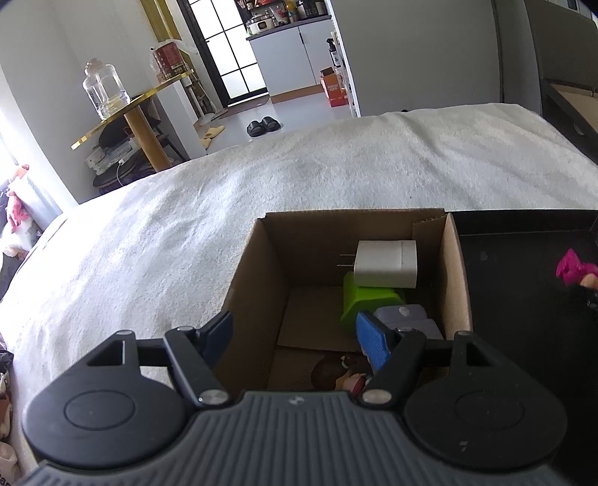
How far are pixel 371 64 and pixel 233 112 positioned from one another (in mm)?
1991

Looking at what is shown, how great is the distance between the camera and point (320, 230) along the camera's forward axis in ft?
0.722

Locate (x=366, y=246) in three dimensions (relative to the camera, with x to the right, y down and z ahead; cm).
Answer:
(5.5, -0.1, 20.6)

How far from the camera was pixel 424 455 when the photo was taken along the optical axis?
39mm

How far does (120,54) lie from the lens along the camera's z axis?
1137 mm

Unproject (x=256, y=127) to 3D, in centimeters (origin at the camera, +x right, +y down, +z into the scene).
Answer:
(-27.9, -89.9, 193.3)

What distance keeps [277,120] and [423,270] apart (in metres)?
2.182

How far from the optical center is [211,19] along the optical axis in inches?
86.99

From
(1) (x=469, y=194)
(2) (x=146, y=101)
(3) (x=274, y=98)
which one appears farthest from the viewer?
(3) (x=274, y=98)

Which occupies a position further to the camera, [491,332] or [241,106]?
[241,106]

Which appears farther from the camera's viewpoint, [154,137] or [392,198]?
[154,137]

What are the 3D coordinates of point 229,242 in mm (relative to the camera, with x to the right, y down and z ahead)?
(-94, -7, 396)

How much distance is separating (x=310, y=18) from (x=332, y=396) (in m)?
2.759

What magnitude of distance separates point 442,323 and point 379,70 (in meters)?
1.472

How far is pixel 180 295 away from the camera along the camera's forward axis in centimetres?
33.8

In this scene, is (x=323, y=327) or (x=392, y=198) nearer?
(x=323, y=327)

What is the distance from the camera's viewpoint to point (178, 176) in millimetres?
669

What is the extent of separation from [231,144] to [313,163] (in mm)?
1763

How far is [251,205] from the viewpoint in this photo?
0.459 metres

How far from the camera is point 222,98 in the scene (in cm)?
294.9

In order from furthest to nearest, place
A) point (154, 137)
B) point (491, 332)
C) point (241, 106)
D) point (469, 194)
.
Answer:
point (241, 106) → point (154, 137) → point (469, 194) → point (491, 332)

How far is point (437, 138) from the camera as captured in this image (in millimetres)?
441

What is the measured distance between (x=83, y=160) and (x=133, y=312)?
1.526 meters
